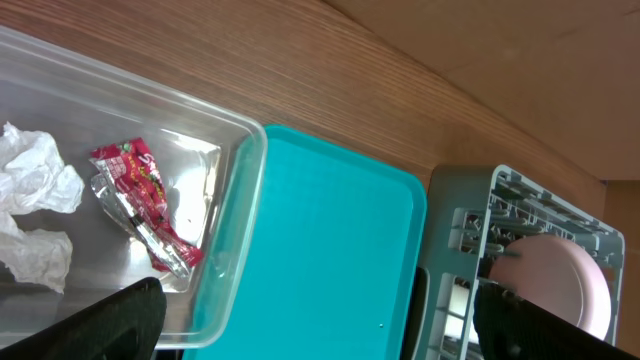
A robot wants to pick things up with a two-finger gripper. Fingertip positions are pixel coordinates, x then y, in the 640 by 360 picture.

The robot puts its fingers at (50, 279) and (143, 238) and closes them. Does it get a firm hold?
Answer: No

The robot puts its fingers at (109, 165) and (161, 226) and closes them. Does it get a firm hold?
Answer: No

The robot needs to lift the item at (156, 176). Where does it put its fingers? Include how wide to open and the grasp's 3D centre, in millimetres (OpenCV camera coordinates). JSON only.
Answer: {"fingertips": [[104, 223], [172, 191]], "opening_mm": 64, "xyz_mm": [-172, 25, 307]}

